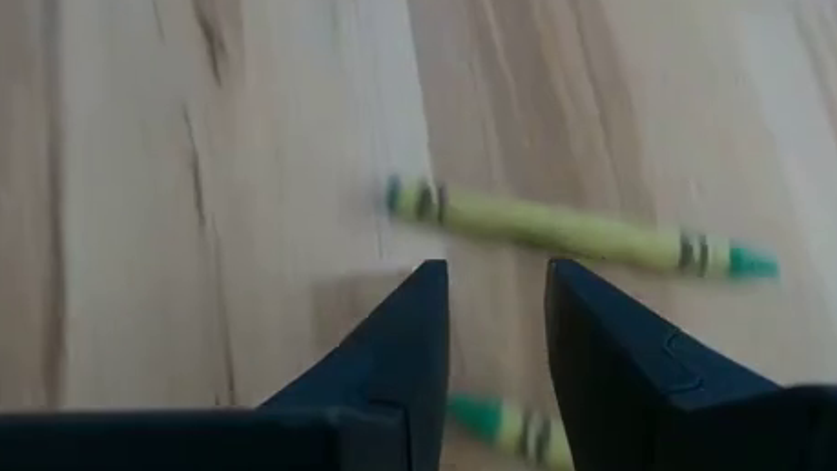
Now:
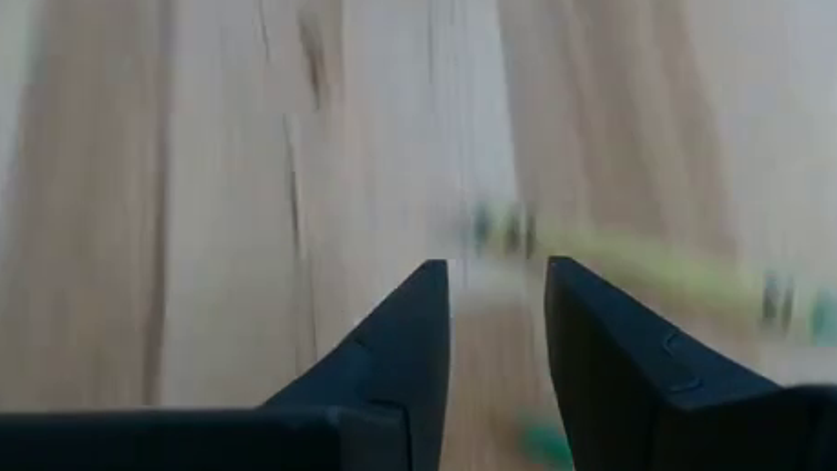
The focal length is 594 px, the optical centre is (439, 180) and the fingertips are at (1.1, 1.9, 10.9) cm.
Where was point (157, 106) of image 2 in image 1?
[46, 100]
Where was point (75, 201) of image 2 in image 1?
out of view
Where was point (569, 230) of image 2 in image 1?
[486, 196]
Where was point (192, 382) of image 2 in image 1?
[101, 387]
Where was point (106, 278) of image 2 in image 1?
[1, 285]
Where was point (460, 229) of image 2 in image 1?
[372, 202]
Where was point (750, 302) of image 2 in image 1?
[669, 256]
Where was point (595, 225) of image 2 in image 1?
[512, 189]
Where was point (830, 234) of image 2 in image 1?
[743, 184]
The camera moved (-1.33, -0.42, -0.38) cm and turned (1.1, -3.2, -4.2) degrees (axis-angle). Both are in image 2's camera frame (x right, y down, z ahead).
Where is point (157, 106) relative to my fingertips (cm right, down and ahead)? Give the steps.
Same point in image 1: (46, 100)
Lens distortion: small
With the camera's turn undone = (46, 100) rotated by (-1.1, 3.2, 4.2) degrees = (99, 88)
Shift in x = 99 − 157 = -58 px
Pixels from centre = 99 − 439 = -340 px
Depth = (focal length × move right − pixels from centre × move ahead) / shift = (594 × (-1.33) − (-340) × (-0.38)) / (-58) = (-790.02 − 129.2) / (-58) = -919.22 / (-58) = 15.8 cm
Right of the camera = (x − centre x) × depth / focal length = (157 − 439) × 15.8 / 594 = -7.5 cm
Down from the camera = (y − centre y) × depth / focal length = (106 − 180) × 15.8 / 594 = -2.0 cm
Offset = (right, down, depth) − fingertips = (-7.5, -2.0, 15.8) − (1.1, 1.9, 10.9) = (-8.6, -3.9, 4.9) cm
If I closed now, would that point be between the fingertips? no
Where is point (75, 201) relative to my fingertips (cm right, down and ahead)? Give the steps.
Same point in image 1: out of view, so can't triangulate
Estimated depth ≈ 14.9 cm
Right of the camera = (x − centre x) × depth / focal length = (75 − 439) × 14.9 / 594 = -9.1 cm
Down from the camera = (y − centre y) × depth / focal length = (201 − 180) × 14.9 / 594 = 0.5 cm
Offset = (right, down, depth) − fingertips = (-9.1, 0.5, 14.9) − (1.1, 1.9, 10.9) = (-10.2, -1.4, 4.0) cm
If I closed now, would that point be between the fingertips? no
